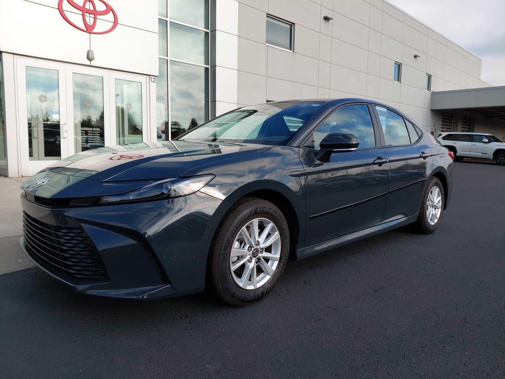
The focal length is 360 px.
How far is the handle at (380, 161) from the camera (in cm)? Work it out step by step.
Opposite edges: (374, 159), (387, 162)
True size: about 11.7 cm
Size in pixels = sqrt((387 - 374)^2 + (162 - 159)^2) = 13 px
Distance = focal length * true size / size in pixels = 360 * 11.7 / 13 = 324.0 cm
